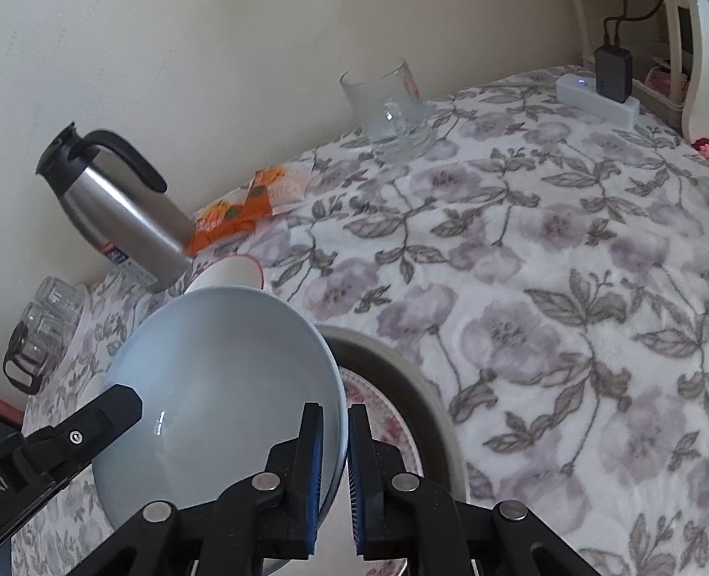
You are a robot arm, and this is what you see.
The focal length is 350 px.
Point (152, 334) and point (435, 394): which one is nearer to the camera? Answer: point (152, 334)
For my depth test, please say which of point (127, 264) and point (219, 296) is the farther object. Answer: point (127, 264)
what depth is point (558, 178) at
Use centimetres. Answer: 30.4
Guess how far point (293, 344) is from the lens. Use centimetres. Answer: 13.1
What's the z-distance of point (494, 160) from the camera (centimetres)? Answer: 34.1
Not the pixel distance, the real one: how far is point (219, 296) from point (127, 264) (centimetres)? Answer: 38.4
